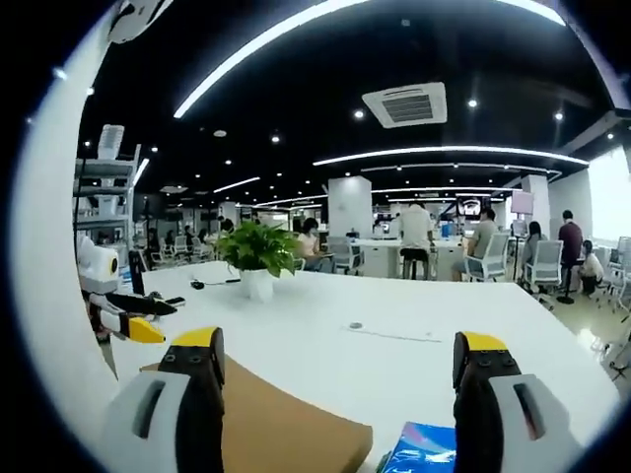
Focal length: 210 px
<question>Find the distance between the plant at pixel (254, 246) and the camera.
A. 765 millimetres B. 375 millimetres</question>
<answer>A. 765 millimetres</answer>
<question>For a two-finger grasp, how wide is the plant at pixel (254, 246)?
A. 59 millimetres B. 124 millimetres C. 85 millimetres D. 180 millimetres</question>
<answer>D. 180 millimetres</answer>
